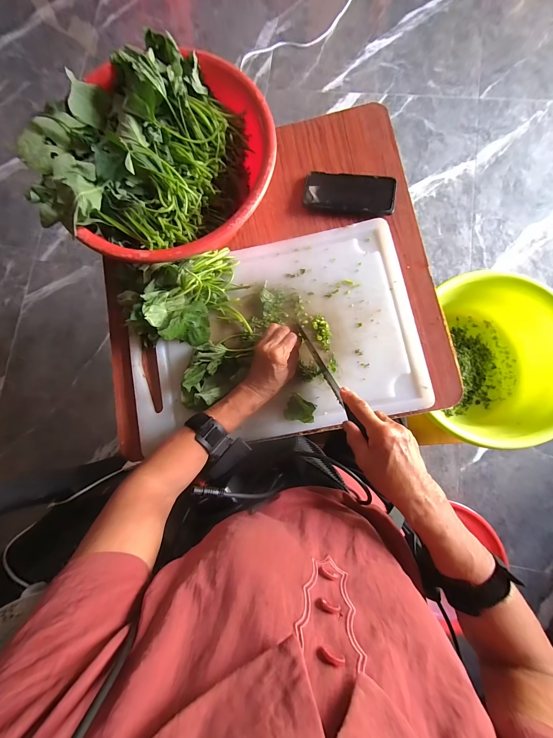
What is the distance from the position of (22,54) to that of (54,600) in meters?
1.983

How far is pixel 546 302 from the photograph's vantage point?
56.9cm

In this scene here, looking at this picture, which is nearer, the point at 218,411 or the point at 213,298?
the point at 218,411

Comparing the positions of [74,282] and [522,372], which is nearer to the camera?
[522,372]

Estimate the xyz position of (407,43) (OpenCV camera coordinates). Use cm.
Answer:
(50.4, -125.5, 107.0)

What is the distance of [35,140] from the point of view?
419 millimetres

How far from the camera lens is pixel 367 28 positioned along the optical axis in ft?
3.714

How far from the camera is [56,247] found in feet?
3.173

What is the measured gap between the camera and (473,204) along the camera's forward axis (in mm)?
1016

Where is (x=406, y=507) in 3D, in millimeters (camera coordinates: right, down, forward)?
(140, 149, 297)

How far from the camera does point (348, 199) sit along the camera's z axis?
0.505m

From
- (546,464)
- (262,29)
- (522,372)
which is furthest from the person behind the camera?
(262,29)

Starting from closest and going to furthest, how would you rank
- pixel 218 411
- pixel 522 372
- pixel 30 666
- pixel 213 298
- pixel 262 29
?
pixel 30 666
pixel 218 411
pixel 213 298
pixel 522 372
pixel 262 29

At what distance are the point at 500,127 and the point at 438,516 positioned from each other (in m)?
1.459

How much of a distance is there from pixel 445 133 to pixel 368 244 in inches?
38.72

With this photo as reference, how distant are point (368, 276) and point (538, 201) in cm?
107.7

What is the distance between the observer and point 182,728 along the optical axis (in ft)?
0.460

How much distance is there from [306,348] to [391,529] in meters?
0.281

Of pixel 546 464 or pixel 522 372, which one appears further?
pixel 546 464

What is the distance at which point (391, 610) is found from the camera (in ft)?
0.782

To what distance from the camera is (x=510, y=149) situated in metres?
1.025

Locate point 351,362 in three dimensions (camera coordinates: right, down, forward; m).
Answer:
(0.127, -0.011, 0.467)

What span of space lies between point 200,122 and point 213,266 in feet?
0.704
